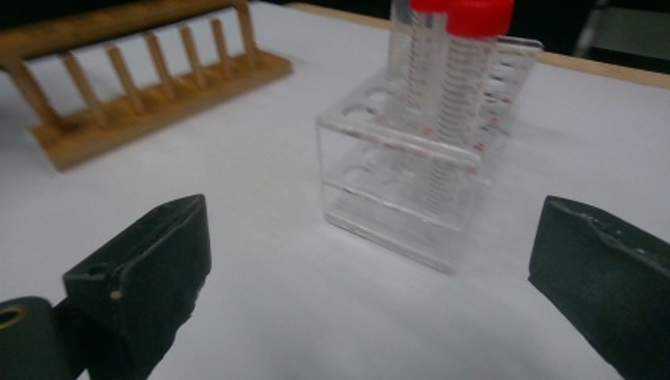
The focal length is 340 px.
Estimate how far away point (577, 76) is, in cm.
35.3
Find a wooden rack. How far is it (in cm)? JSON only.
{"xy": [78, 135], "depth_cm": 27.9}
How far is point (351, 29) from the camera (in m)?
0.501
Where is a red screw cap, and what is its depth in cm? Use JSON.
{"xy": [481, 18], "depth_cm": 11.3}
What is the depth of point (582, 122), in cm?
28.9
